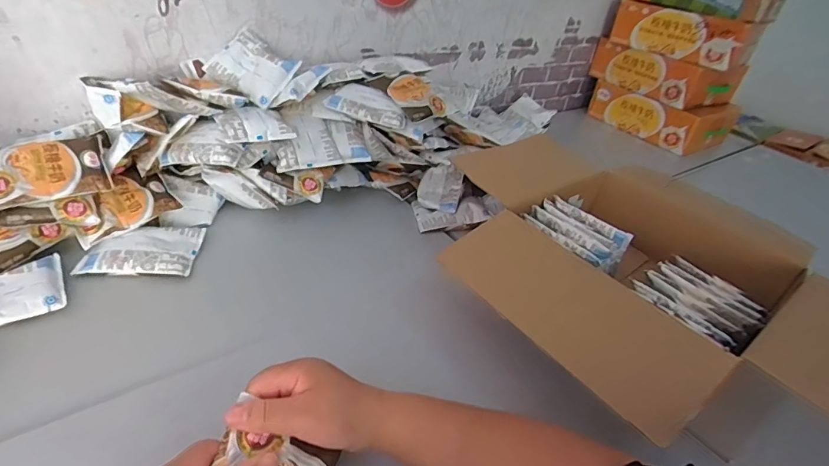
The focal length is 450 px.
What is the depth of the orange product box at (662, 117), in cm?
133.7
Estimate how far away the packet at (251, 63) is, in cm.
70.8
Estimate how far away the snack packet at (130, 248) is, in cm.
60.7
